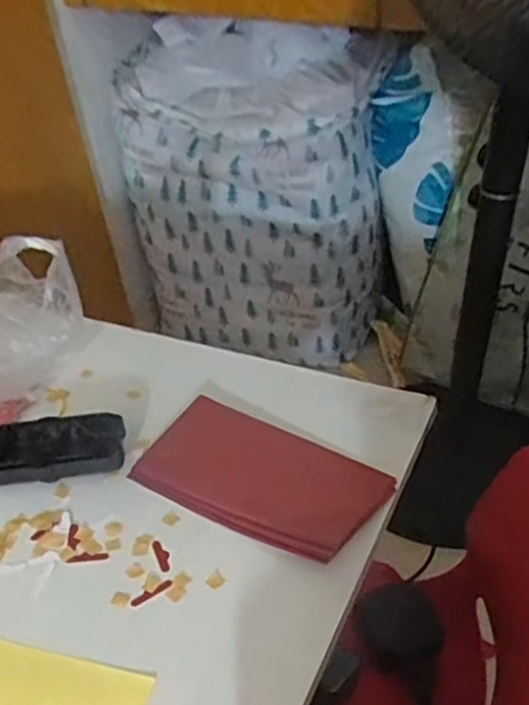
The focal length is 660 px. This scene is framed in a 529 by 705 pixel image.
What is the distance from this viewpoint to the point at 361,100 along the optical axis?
1311 millimetres

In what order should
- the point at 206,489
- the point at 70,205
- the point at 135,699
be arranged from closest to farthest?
the point at 135,699 < the point at 206,489 < the point at 70,205

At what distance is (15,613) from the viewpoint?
404mm

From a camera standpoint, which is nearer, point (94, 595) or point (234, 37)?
point (94, 595)

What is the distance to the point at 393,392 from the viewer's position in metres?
0.56

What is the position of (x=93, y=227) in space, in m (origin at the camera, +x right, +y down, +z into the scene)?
(-0.330, -0.216, 1.462)

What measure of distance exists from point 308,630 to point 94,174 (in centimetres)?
121.7

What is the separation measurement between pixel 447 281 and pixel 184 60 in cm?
61.4

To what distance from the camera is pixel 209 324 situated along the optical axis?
1.52 m

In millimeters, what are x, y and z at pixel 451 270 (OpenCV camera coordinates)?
(351, -132, 1280)

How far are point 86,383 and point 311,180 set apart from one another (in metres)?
0.83

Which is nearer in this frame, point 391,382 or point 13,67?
point 13,67

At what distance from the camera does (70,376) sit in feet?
1.98

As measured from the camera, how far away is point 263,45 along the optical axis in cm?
137.7

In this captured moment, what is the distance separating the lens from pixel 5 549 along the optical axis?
0.45 meters

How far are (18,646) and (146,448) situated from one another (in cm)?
18.8

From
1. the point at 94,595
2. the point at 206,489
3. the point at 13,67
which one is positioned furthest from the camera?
the point at 13,67

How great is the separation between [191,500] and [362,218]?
39.84 inches

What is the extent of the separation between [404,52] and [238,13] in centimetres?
28.4

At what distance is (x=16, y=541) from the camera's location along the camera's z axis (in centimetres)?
45.4

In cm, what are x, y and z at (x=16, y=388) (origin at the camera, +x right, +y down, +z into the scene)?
(-21.0, 4.0, 59.8)

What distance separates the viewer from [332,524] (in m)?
0.43

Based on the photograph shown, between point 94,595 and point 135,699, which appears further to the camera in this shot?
point 94,595
